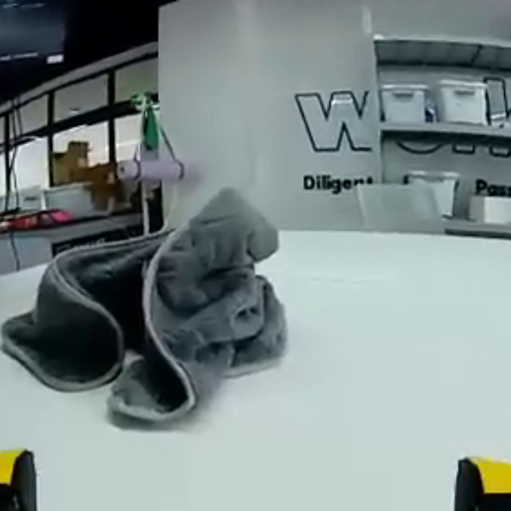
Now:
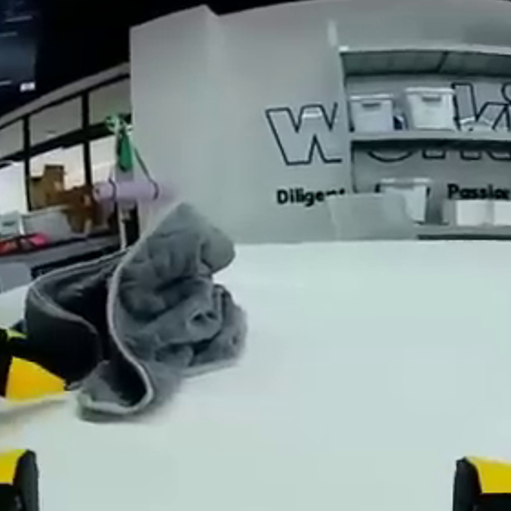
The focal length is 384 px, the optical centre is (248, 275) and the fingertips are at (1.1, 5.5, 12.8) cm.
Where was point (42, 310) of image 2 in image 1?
[60, 293]
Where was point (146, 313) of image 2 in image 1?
[186, 307]
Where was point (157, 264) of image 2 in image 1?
[201, 254]
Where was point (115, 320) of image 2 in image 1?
[152, 314]
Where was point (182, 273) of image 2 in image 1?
[226, 264]
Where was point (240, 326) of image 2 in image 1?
[282, 322]
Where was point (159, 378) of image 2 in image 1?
[200, 381]
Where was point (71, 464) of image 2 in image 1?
[91, 467]
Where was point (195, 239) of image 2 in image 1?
[242, 228]
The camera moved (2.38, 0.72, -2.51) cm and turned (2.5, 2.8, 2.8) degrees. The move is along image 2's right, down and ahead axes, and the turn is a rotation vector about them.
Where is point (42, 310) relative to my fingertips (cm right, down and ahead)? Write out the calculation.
In image 1: (60, 293)
Lens distortion: too large to triangulate
Depth by eye ≈ 29.7 cm
Right of the camera ≈ -17.8 cm
Down from the camera ≈ 3.0 cm
From the fingertips = (right, down, depth) − fingertips = (-17.8, 3.0, 29.7) − (1.1, 5.5, 12.8) = (-18.9, -2.5, 16.9) cm
Is that point where the fingertips would close? no
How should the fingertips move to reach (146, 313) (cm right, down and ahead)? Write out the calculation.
In image 1: (186, 307)
Lens distortion: too large to triangulate
Depth by eye ≈ 30.1 cm
Right of the camera ≈ -8.2 cm
Down from the camera ≈ 3.1 cm
From the fingertips = (right, down, depth) − fingertips = (-8.2, 3.1, 30.1) − (1.1, 5.5, 12.8) = (-9.3, -2.4, 17.3) cm
Is that point where the fingertips would close? no
